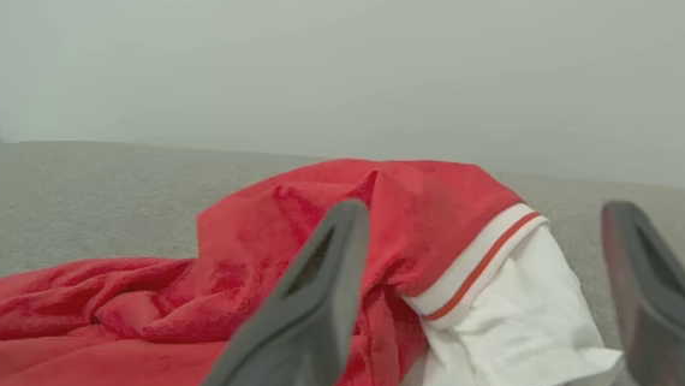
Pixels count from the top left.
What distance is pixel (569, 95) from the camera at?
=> I'd say 0.575 m.
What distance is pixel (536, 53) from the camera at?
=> I'd say 0.572 m.
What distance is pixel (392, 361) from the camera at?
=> I'd say 0.216 m.
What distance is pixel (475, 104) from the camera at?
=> I'd say 0.630 m.
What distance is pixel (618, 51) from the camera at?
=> I'd say 0.532 m.
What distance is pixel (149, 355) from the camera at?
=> I'd say 0.258 m.
